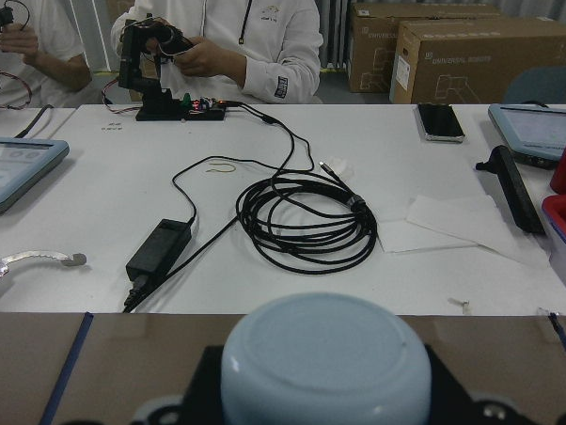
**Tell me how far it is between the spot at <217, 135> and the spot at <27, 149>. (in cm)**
About 36.2 centimeters

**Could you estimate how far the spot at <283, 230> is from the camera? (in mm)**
About 671 millimeters

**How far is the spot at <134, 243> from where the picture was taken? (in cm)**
About 65.9 centimeters

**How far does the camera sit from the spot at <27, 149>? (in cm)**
About 82.7 centimeters

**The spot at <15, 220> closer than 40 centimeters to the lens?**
No

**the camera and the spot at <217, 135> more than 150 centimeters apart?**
No

